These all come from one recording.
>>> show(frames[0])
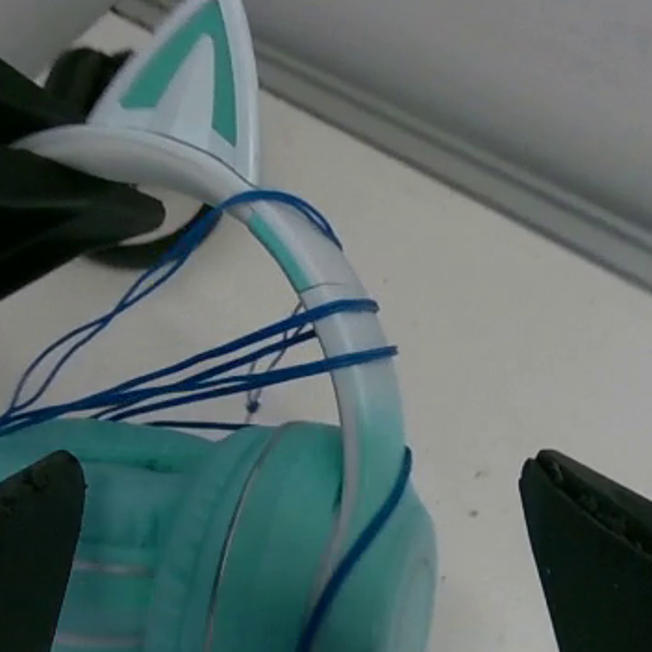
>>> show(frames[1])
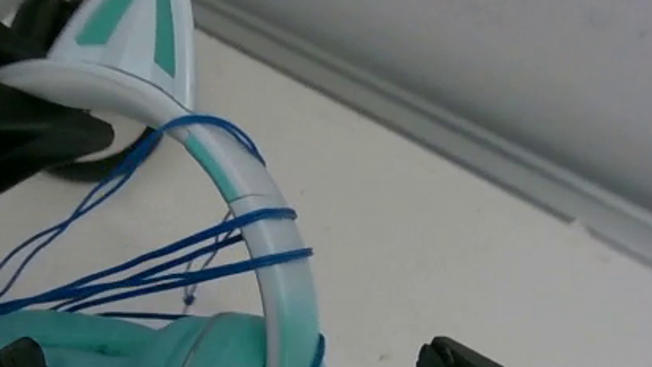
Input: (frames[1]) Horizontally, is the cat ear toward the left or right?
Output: left
